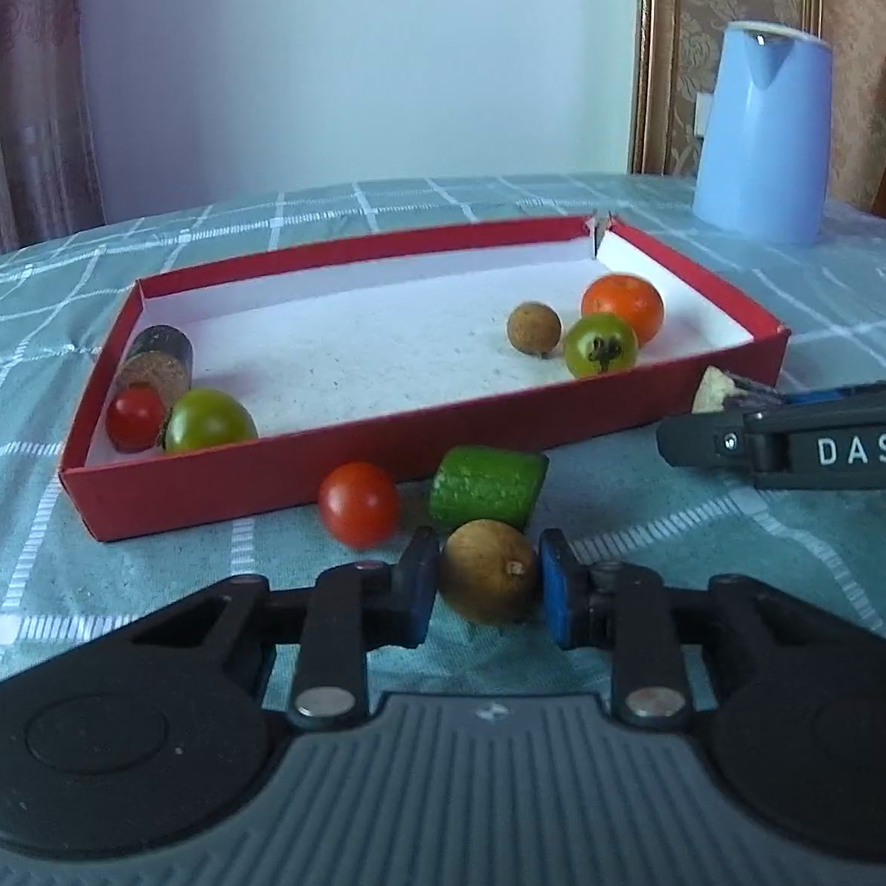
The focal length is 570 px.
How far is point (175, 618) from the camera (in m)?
0.078
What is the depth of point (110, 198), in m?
1.059
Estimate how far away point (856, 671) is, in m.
0.058
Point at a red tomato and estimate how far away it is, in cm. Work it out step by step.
Location: (357, 497)
Edge pixels: (348, 463), (369, 547)
Size in pixels = sqrt((369 - 348)^2 + (547 - 463)^2) = 87 px
True size ≈ 2.7 cm
Depth = focal length * true size / size in pixels = 570 * 2.7 / 87 = 17.7 cm
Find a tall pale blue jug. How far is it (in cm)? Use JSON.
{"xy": [765, 159], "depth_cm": 48.1}
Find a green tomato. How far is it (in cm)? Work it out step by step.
Location: (602, 342)
Edge pixels: (563, 351), (635, 334)
Size in pixels = sqrt((635 - 563)^2 + (351 - 334)^2) = 74 px
True size ≈ 3.3 cm
Depth = focal length * true size / size in pixels = 570 * 3.3 / 74 = 25.4 cm
